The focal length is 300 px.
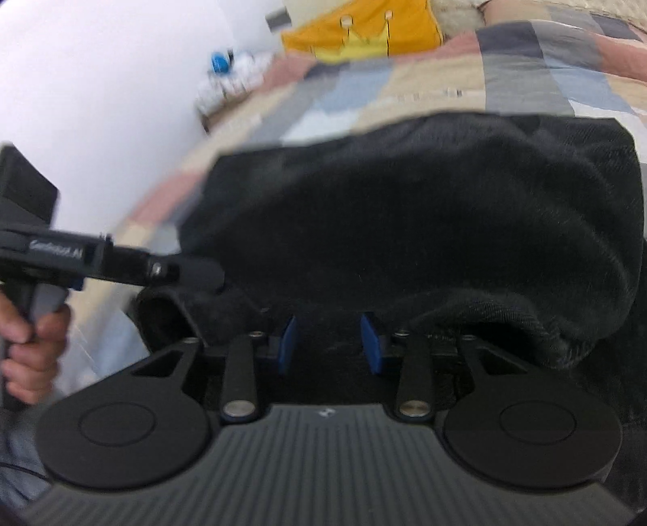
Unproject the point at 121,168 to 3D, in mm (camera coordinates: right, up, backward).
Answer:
(-944, 392, -1092)

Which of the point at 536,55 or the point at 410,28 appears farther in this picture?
the point at 410,28

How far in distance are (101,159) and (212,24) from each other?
3.105 ft

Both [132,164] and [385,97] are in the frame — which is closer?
[385,97]

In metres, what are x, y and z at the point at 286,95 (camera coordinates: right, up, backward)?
(-0.133, 0.493, -0.836)

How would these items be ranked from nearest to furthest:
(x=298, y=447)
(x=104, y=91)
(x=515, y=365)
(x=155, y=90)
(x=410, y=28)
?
(x=298, y=447), (x=515, y=365), (x=410, y=28), (x=104, y=91), (x=155, y=90)

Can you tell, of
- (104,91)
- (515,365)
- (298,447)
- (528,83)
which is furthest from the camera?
(104,91)

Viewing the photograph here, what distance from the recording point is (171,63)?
1.131 meters

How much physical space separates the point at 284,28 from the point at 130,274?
156.6 cm

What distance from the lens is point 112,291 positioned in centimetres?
43.5

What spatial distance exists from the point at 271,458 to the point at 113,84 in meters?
1.545

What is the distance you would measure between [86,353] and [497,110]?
2.499 feet

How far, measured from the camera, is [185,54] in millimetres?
1170

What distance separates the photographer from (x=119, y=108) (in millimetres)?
1005

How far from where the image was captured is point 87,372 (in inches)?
12.26

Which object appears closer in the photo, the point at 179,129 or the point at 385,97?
the point at 385,97

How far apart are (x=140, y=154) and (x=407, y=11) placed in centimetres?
126.2

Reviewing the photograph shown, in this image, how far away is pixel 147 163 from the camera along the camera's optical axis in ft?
3.898

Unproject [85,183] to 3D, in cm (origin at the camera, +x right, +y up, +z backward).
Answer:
(-106.2, 31.0, -97.0)

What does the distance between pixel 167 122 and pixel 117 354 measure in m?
1.293

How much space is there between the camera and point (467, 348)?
8.0 cm

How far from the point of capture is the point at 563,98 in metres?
0.364

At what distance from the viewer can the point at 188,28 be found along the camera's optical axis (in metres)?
1.119
